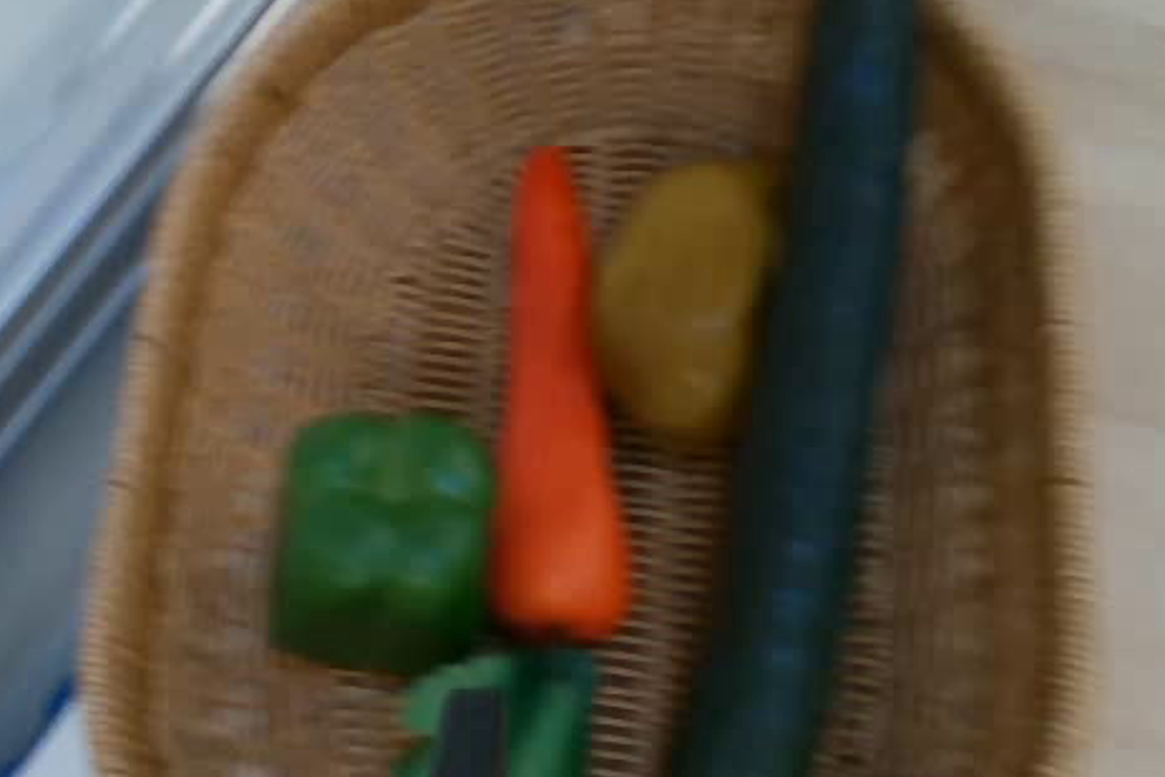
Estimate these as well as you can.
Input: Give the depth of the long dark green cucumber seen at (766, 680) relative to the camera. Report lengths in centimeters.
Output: Roughly 40 cm.
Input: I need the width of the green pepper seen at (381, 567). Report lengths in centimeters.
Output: That'd be about 6 cm.
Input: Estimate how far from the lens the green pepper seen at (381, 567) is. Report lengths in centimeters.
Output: 40 cm or so.
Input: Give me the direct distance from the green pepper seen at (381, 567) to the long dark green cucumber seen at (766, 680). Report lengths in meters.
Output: Estimated: 0.11 m.
